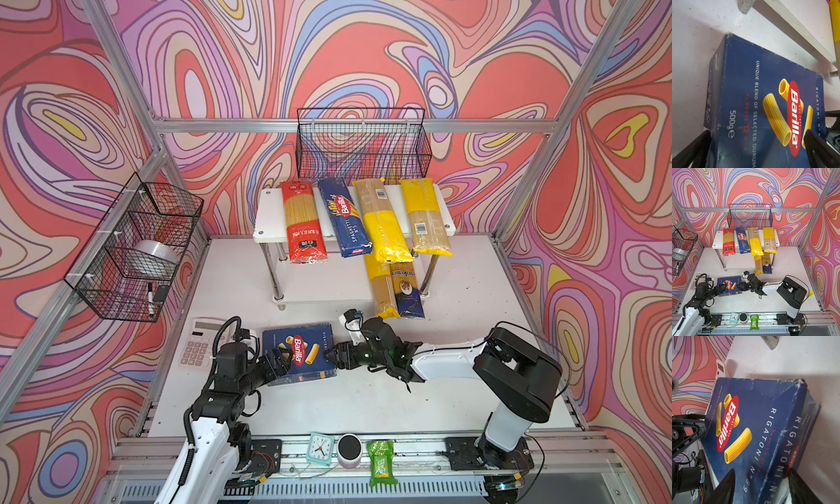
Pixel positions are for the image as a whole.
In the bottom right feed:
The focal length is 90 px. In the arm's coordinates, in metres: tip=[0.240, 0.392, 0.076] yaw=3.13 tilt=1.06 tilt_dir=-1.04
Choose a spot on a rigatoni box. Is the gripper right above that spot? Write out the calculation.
Rigatoni box: at (757, 423)
Spot straight below the gripper: (759, 473)
Offset right in the picture ≈ 0.005 m (measured parallel to the ground, though from here the point appears left of the landing spot)
Offset up in the picture ≈ 0.046 m
Picture right, in the arm's axes = (cos(yaw), sin(yaw)) = (cos(3.13), sin(3.13)) = (-1.000, 0.012)
Picture up, in the arm's axes = (-sin(yaw), cos(yaw)) = (-0.012, -1.000)
Move = offset right × picture right + offset up × picture up = 0.005 × (-1.000, 0.012) + 0.046 × (-0.012, -1.000) = (-0.006, -0.046) m
Goal = tip + move = (0.240, 0.392) + (-0.006, -0.046) = (0.234, 0.346) m
Length of the move = √((-0.006)² + (-0.046)²) = 0.046 m
Lined up (within 0.02 m)? 0.046 ≥ 0.02, so no
